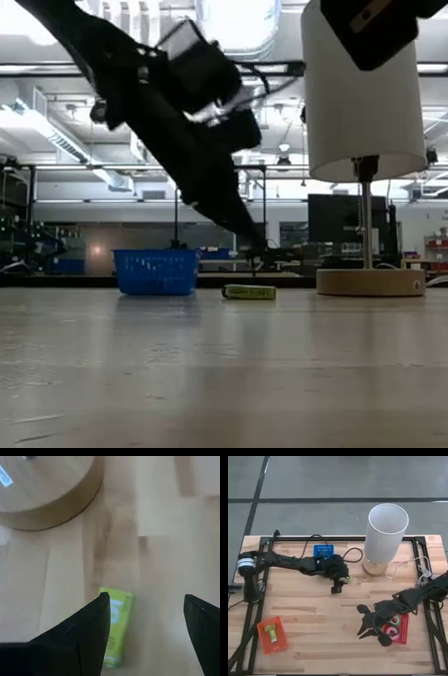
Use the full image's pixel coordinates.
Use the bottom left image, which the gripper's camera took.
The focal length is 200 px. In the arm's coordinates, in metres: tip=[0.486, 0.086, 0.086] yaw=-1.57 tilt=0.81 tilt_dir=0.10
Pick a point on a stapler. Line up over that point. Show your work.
Stapler: at (116, 628)
Spot straight below the gripper: (150, 627)
Offset right in the picture ≈ -0.028 m
Offset up in the picture ≈ -0.004 m
Picture right, in the arm's axes = (cos(yaw), sin(yaw)) = (cos(-1.57), sin(-1.57)) = (0.001, -1.000)
Picture up, in the arm's axes = (-sin(yaw), cos(yaw)) = (1.000, 0.001)
Move = offset right * picture right + offset up * picture up = -0.028 * (0.001, -1.000) + (-0.004) * (1.000, 0.001) = (-0.004, 0.028) m
Target = tip + move = (0.486, 0.086) + (-0.004, 0.028) = (0.482, 0.114) m
Length of the move = sqrt((-0.004)^2 + 0.028^2) = 0.028 m
Lined up already (within 0.02 m)? 0.028 >= 0.02, so no
